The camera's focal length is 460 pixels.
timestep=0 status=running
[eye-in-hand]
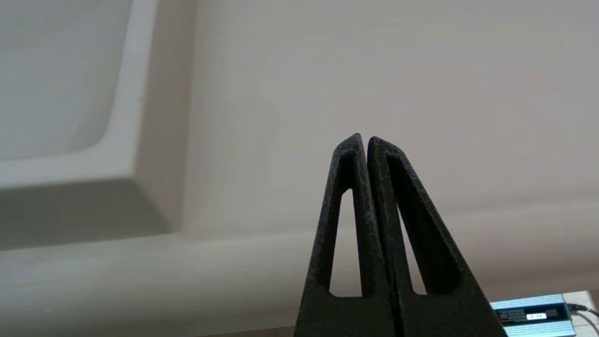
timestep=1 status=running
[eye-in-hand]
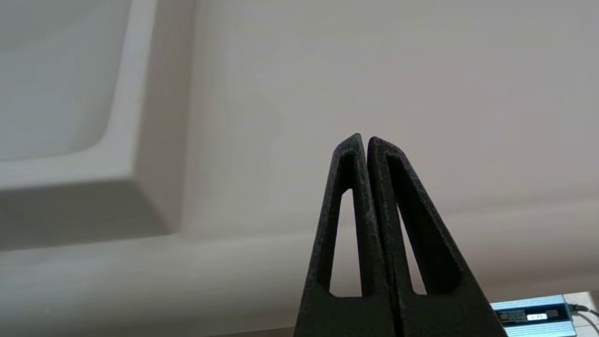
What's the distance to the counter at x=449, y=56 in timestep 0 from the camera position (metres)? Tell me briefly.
About 0.298 m.
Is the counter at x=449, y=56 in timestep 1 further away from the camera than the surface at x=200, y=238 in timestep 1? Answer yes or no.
yes
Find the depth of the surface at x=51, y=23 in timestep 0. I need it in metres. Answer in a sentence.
It's roughly 0.403 m from the lens.
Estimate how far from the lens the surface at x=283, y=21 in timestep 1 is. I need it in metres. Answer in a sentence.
The surface at x=283, y=21 in timestep 1 sits about 0.330 m away.
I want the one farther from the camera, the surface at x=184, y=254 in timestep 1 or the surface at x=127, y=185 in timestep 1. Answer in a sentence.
The surface at x=184, y=254 in timestep 1 is further.
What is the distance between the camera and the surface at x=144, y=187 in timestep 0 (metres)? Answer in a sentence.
The surface at x=144, y=187 in timestep 0 sits about 0.205 m away.
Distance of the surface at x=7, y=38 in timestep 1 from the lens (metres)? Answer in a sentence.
It's about 0.406 m away.
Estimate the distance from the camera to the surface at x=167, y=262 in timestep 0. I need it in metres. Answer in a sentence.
The depth is 0.232 m.
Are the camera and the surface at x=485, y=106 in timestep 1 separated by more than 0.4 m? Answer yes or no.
no
